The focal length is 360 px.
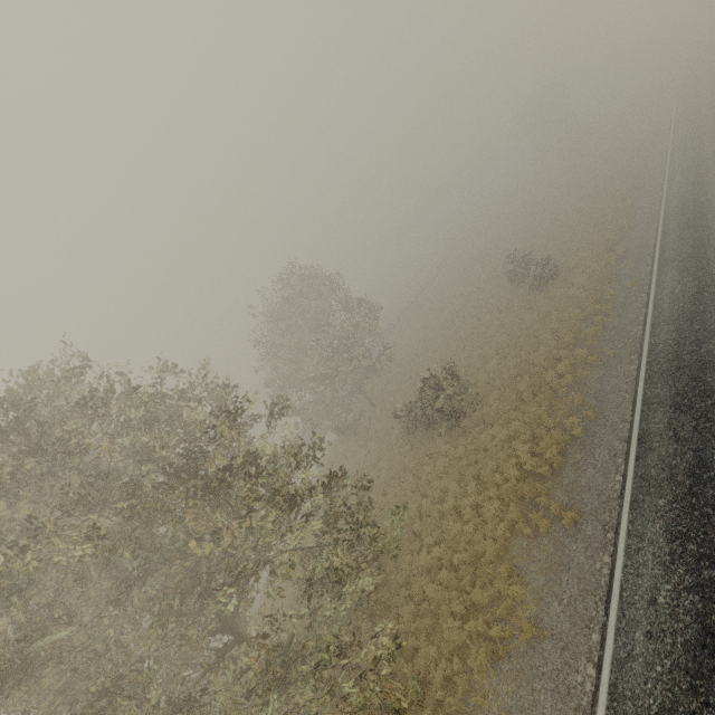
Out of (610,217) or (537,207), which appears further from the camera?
(537,207)

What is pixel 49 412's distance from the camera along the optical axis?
993 cm

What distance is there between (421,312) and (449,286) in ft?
18.8

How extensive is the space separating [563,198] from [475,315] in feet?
75.8

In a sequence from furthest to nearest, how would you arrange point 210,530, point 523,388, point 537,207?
1. point 537,207
2. point 523,388
3. point 210,530

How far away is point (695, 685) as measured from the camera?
762 cm

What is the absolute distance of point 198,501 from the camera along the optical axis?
29.9 ft

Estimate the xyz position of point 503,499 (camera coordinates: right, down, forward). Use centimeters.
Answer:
(621, 607, 1523)

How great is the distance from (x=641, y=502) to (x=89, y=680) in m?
16.1

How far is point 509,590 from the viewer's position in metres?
11.5

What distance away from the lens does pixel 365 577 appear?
45.0ft

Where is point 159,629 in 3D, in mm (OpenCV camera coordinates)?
(-5192, 7122, 9359)

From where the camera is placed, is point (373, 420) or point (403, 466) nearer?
point (403, 466)

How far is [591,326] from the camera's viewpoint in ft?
65.9

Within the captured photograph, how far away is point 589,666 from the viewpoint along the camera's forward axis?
360 inches

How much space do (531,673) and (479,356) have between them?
18734 millimetres

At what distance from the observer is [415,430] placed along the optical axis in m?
23.3

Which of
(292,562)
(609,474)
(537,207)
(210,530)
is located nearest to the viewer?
(210,530)

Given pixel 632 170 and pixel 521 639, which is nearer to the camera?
pixel 521 639

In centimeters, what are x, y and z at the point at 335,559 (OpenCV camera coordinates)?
(-66, 607, 1076)

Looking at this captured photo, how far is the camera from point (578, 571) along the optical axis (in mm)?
11031
